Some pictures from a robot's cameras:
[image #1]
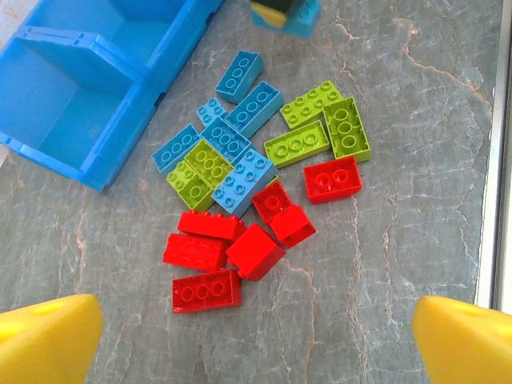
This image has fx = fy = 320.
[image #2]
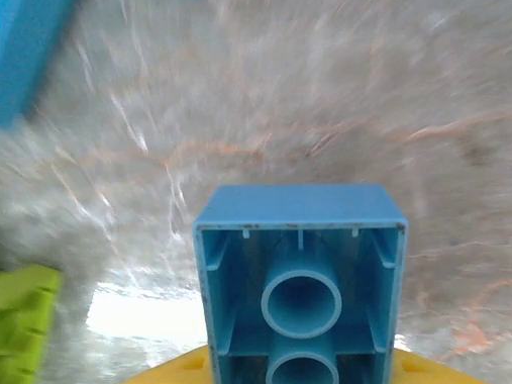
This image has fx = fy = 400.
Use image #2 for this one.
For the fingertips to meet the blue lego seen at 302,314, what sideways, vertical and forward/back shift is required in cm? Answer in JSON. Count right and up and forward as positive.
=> {"right_cm": -0.1, "up_cm": 2.9, "forward_cm": -1.6}
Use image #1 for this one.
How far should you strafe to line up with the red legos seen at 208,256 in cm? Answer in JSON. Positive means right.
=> {"right_cm": -4.7}
